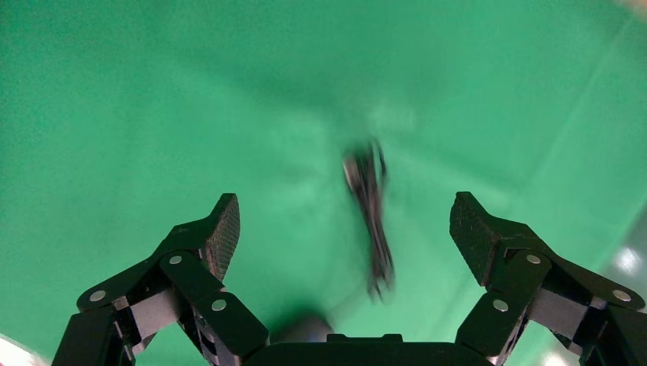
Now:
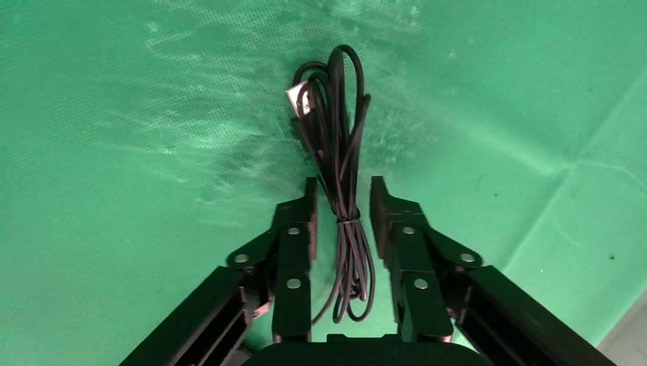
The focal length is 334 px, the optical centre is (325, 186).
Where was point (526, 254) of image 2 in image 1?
hidden
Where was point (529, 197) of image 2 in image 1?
hidden
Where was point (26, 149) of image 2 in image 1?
hidden
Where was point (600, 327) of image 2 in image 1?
hidden
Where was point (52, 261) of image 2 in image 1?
hidden
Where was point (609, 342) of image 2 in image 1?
hidden
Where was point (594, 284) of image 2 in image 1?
hidden
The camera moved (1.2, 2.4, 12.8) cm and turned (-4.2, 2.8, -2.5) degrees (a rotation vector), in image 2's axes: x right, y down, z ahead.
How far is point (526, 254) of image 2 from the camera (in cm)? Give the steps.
In image 1: hidden, so can't triangulate
Depth by eye: about 22.8 cm
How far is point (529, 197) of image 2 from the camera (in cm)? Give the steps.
In image 1: hidden, so can't triangulate
Depth by eye: about 21.0 cm
